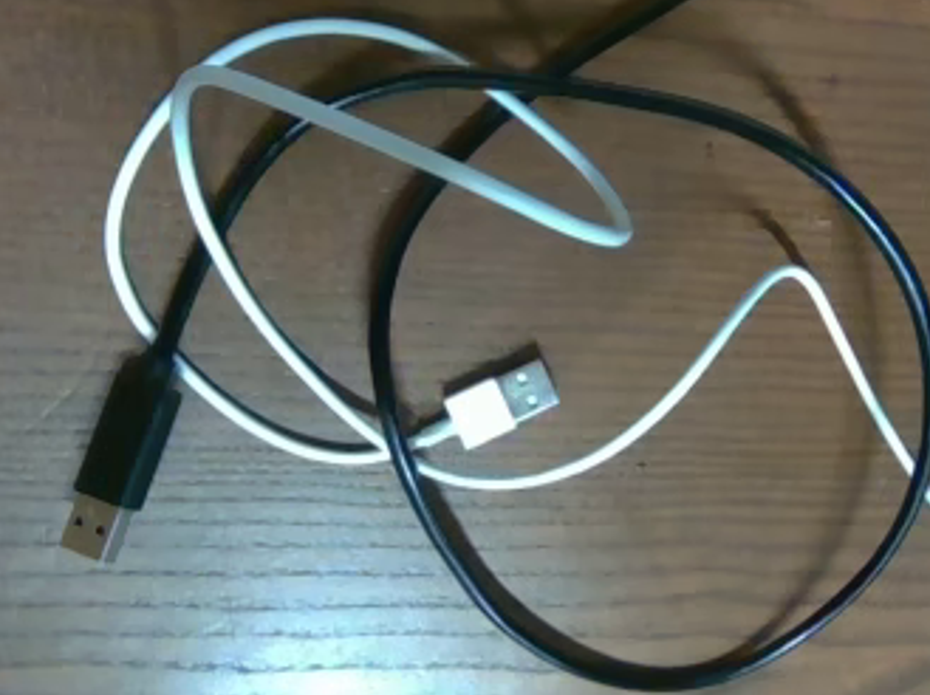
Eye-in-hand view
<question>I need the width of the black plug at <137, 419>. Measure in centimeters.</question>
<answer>Approximately 1.4 centimeters</answer>
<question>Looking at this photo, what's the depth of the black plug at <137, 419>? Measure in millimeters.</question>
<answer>Approximately 195 millimeters</answer>
